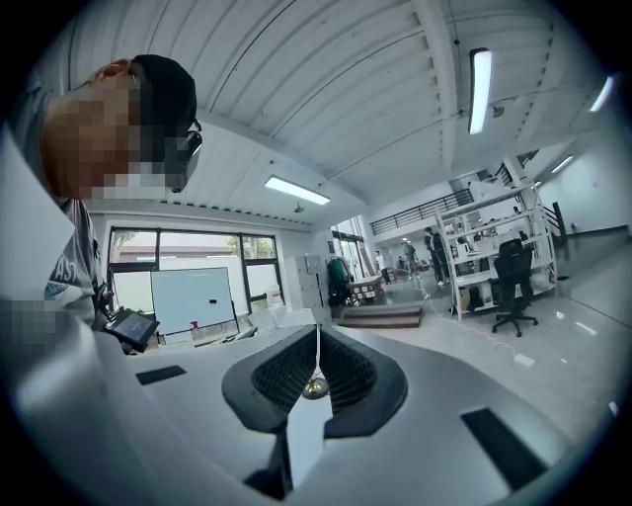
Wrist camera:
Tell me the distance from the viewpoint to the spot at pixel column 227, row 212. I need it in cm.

The spot at pixel column 227, row 212 sits 276.9 cm from the camera.

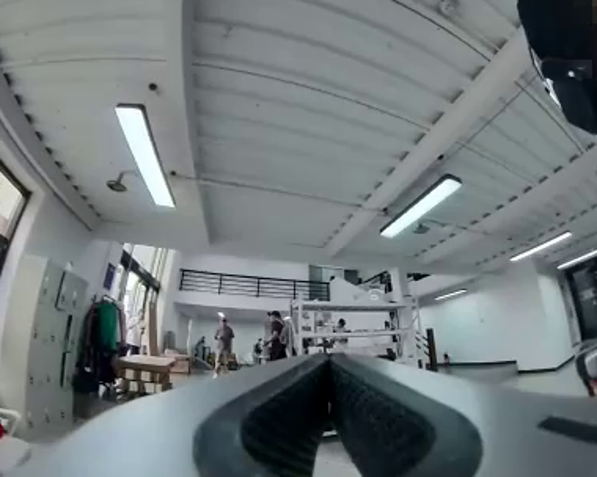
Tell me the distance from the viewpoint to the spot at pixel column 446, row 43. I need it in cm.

The spot at pixel column 446, row 43 sits 109.2 cm from the camera.

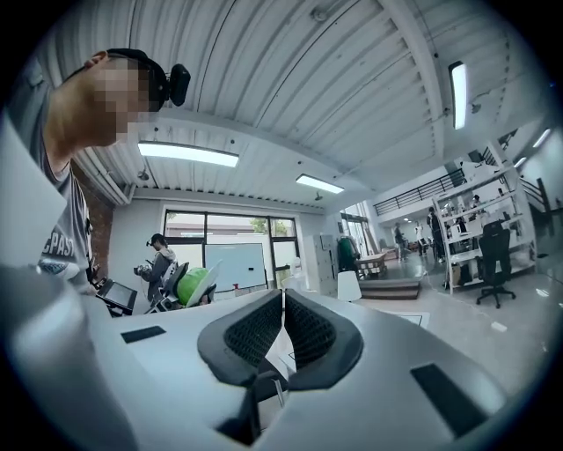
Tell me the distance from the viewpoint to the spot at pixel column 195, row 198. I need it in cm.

The spot at pixel column 195, row 198 sits 260.2 cm from the camera.

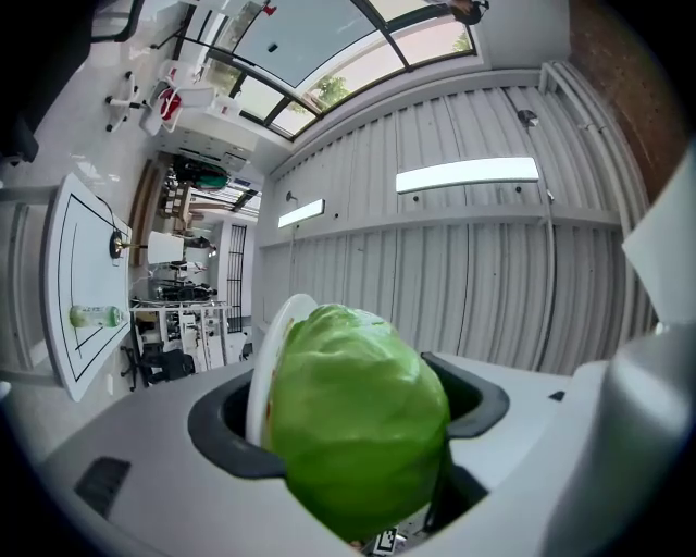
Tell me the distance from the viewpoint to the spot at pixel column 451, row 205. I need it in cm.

The spot at pixel column 451, row 205 sits 139.8 cm from the camera.

